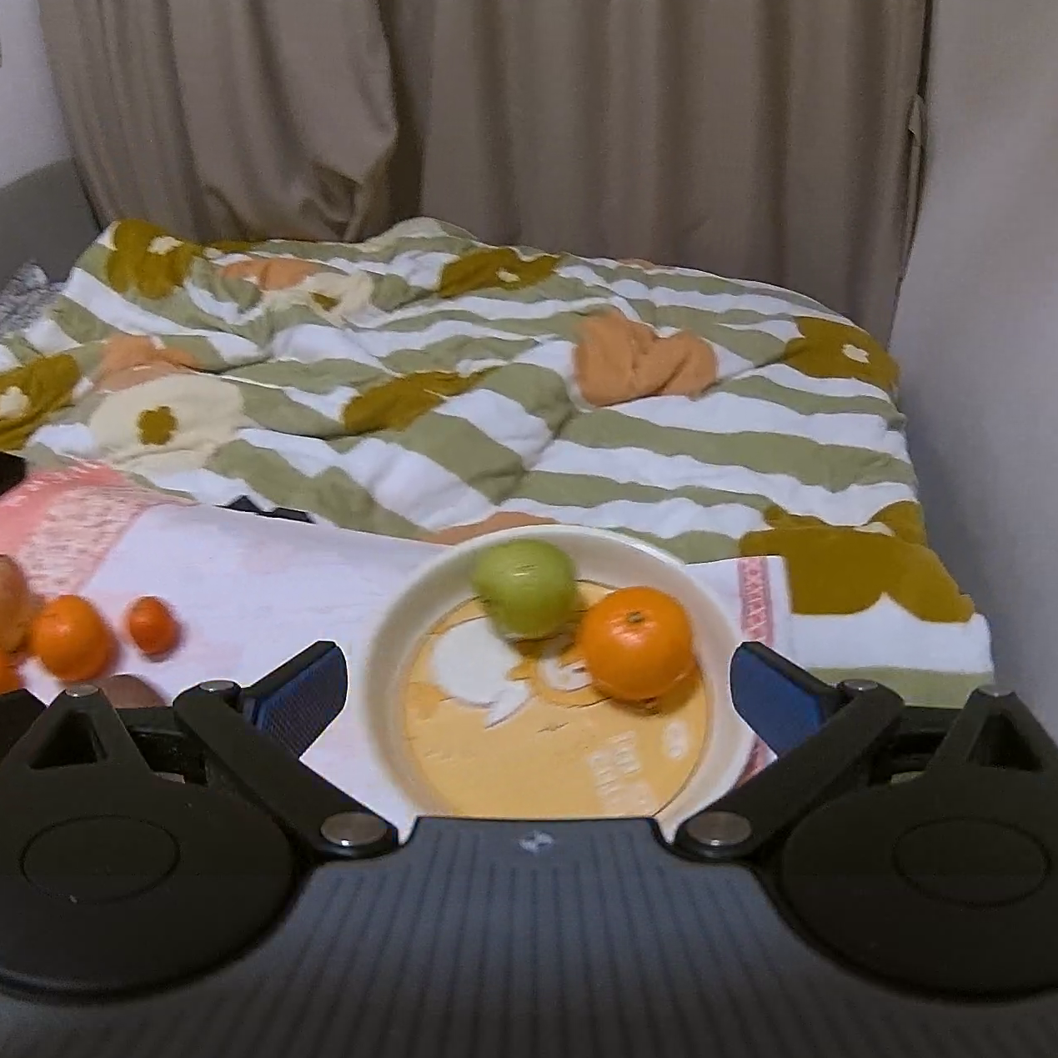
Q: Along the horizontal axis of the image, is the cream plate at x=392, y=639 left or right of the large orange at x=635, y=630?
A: Left
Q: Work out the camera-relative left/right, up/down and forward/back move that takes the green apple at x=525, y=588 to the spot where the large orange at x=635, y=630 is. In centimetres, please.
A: 5.3 cm to the right / 1.8 cm down / 2.4 cm back
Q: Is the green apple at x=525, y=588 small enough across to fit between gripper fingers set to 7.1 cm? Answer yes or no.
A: Yes
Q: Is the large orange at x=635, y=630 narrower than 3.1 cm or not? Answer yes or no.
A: No
